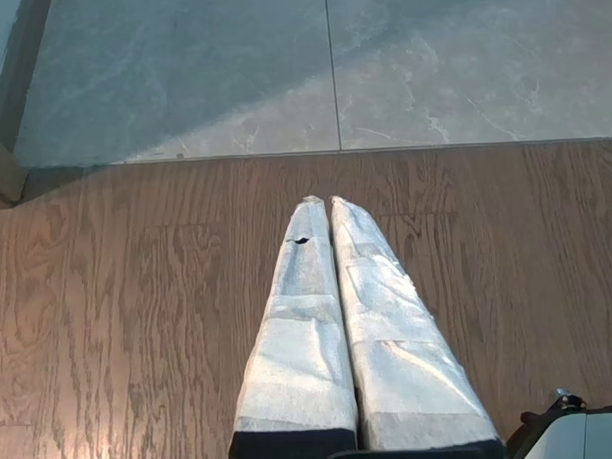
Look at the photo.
What depth does the camera see the spot at (137, 20) at? No need to be exact. Say it as you would aloud.
forty-one inches

Estimate the camera's range to the spot at (9, 271). No need to be exact. Say it as you would aloud.
thirty-one inches

Estimate the camera's range to the spot at (202, 445). No need to be exact. Say it as you would aloud.
twenty-six inches

From the camera's point of view, which is nearer: the spot at (338, 191) or the spot at (323, 12)?
the spot at (338, 191)

What's the straight distance from the spot at (338, 191) over to the spot at (137, 20)? No need to be exact. Say it as you would aloud.
twenty-four inches

How much distance separates the camera from the spot at (29, 93)? No need to be exact. Say it as you would aloud.
thirty-eight inches

Given 70 inches, is the spot at (445, 41) nearer the camera than that? Reply YES or NO.
YES

how far is the spot at (445, 41) from the spot at (9, 271) in real life
No need to be exact. Say it as you would aloud.
thirty-six inches

